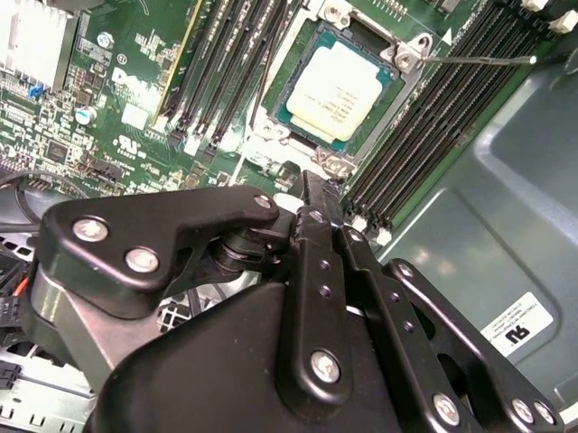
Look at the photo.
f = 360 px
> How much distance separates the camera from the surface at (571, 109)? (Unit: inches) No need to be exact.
7 in
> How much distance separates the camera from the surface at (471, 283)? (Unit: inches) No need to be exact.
7 in
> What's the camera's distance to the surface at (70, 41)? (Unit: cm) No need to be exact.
19 cm
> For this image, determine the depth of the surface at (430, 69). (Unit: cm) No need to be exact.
20 cm
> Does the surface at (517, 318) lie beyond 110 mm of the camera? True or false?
true
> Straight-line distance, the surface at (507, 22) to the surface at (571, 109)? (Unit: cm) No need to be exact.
6 cm
